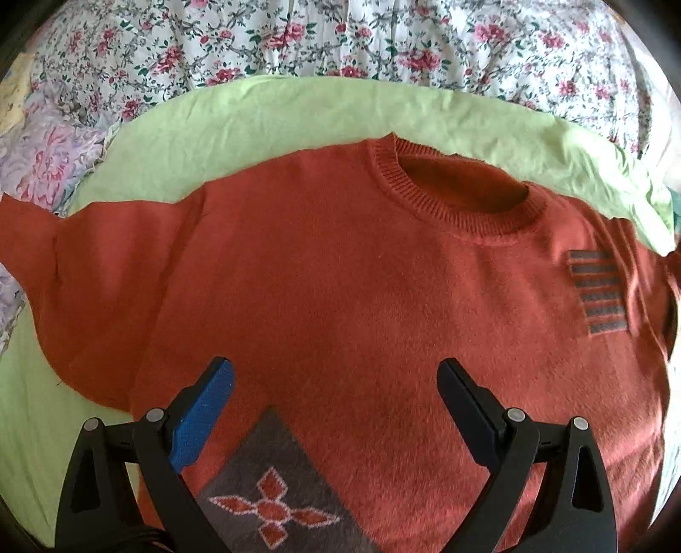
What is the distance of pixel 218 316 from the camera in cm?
15.0

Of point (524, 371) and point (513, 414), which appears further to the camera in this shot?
point (524, 371)

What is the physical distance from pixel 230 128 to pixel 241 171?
0.277 ft

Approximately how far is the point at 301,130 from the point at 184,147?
0.136 meters

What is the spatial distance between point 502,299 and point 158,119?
447mm

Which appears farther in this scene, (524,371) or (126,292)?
(126,292)

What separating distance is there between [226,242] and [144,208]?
9.9 centimetres

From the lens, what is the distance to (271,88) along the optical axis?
25.2cm

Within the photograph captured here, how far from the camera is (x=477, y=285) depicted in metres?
0.169

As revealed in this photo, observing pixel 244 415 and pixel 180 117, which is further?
pixel 180 117

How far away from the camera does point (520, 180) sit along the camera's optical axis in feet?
0.740

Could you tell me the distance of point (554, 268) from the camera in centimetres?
16.9

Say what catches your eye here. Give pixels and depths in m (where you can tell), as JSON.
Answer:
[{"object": "rust-red sweater", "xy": [362, 289], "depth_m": 0.163}, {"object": "floral bedspread", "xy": [340, 38]}]

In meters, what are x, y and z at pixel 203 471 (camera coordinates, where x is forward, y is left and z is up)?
(0.109, 0.076, -0.107)

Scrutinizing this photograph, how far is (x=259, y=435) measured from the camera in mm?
122

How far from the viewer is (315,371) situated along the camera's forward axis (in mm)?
139

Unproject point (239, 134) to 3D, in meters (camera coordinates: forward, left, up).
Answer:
(0.236, 0.104, 0.163)

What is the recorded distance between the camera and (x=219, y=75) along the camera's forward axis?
0.247 meters
